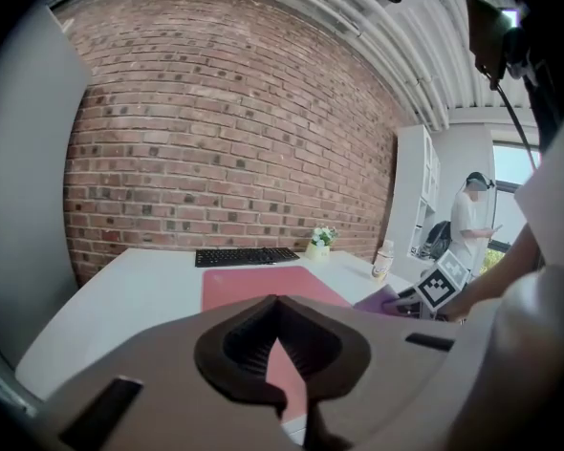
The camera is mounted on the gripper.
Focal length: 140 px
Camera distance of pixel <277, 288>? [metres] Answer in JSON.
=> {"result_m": 0.426}
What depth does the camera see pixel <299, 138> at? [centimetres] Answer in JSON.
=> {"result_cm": 67.7}
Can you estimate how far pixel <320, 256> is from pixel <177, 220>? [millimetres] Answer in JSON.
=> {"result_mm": 675}
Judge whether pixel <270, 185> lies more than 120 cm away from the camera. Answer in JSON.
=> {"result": false}
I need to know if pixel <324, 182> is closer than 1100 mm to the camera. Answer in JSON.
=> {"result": true}
